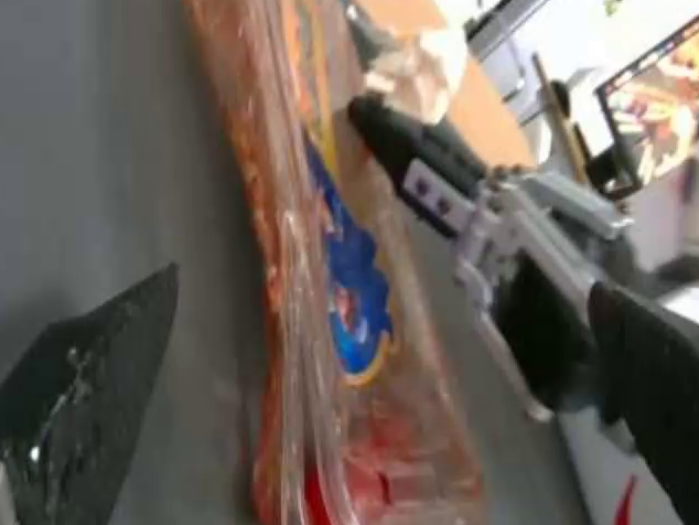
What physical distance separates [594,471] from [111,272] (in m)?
0.370

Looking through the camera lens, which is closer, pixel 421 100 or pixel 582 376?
pixel 582 376

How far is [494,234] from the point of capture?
195 mm

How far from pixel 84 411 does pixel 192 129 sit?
0.126 meters

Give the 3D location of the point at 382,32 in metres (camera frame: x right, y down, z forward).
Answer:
(0.026, -0.138, 0.439)

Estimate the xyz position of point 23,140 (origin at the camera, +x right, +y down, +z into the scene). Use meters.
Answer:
(-0.087, -0.024, 0.142)

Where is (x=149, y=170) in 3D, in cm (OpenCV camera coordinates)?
(-6.5, -2.2, 17.6)

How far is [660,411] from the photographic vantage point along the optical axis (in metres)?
0.102

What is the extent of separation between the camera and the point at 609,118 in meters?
1.435

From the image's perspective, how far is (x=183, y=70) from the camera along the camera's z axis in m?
0.209

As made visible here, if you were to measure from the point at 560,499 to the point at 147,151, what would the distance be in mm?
339

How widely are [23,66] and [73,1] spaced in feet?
0.113

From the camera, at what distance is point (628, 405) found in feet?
0.368

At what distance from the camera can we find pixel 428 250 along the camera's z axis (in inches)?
13.72

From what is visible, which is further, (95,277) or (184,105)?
(184,105)

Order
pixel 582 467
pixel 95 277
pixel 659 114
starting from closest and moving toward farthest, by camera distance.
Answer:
pixel 95 277 → pixel 582 467 → pixel 659 114

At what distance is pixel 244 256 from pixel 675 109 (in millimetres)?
1506

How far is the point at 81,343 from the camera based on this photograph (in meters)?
0.095

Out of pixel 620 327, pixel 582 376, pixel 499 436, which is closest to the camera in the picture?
pixel 620 327

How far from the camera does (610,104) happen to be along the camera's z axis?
143.2 cm

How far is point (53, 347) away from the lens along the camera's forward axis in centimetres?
9.4

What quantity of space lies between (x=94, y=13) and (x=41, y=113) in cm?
4.5

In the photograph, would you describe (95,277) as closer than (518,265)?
Yes
